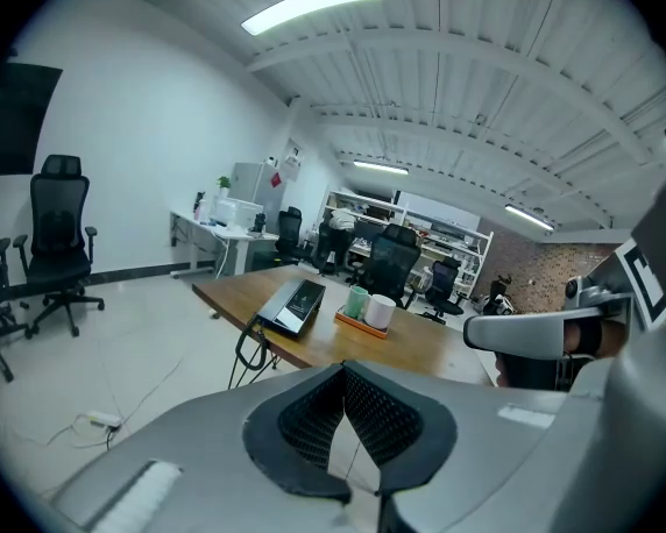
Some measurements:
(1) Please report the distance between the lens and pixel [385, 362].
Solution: Approx. 39.7 centimetres.
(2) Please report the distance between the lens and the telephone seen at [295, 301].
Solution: Approx. 45.9 centimetres.
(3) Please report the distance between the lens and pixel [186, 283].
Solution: Approx. 159.3 centimetres.
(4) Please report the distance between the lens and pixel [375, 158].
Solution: Approx. 356.8 centimetres.
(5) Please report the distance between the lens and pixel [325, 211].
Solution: Approx. 400.5 centimetres.
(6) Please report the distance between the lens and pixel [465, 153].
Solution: Approx. 212.1 centimetres.
